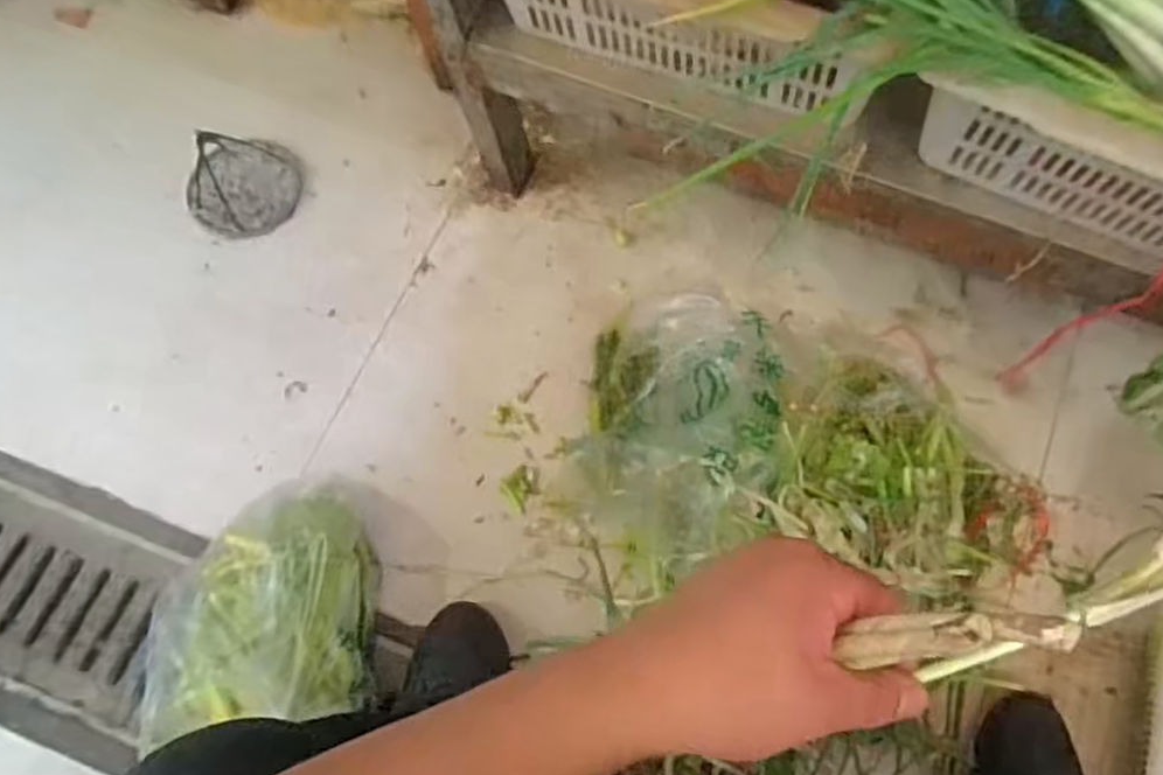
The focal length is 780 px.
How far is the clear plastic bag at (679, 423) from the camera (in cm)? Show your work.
Edge pixels: (669, 298), (667, 584)
True size ≈ 31.3 cm
Size in the image = √((669 − 667)² + (584 − 298)²) = 286 px
Depth = focal length × true size / size in the image = 780 × 31.3 / 286 = 85.4 cm
